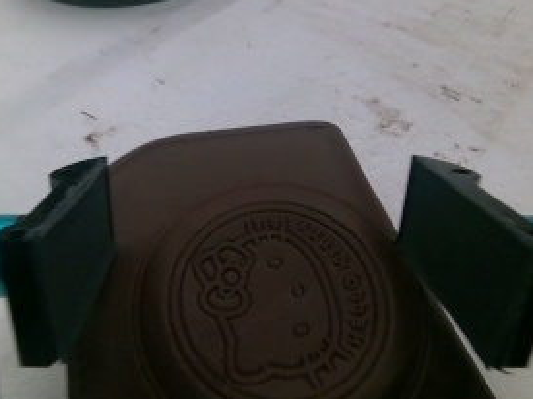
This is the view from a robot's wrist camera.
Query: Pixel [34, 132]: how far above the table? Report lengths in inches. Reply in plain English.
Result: Pixel [34, 132] is 0.0 inches above the table.
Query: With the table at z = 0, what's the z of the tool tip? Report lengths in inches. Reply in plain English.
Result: The fingertips are 0.9 inches off the table.
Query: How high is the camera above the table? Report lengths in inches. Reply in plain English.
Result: The lens's height over the table is 4.6 inches.
